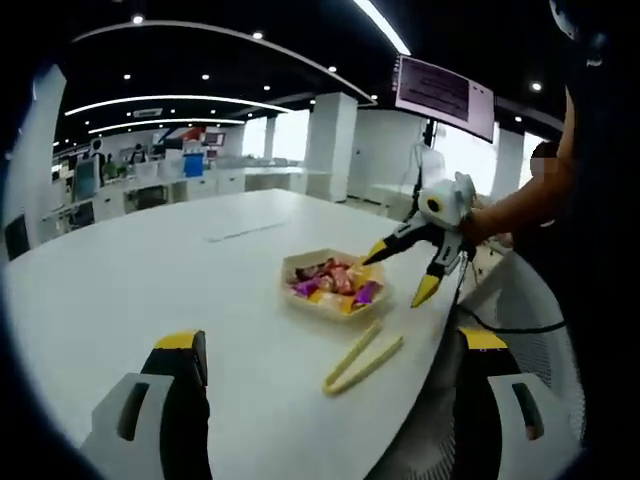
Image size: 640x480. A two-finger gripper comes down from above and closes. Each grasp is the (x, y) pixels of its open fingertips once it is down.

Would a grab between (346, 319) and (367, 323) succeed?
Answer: No

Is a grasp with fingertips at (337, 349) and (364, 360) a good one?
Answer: Yes

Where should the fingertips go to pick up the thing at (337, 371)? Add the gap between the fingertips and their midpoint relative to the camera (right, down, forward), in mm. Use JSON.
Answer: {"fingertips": [[342, 349], [360, 358]], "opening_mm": 27, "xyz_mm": [30, 148, 252]}

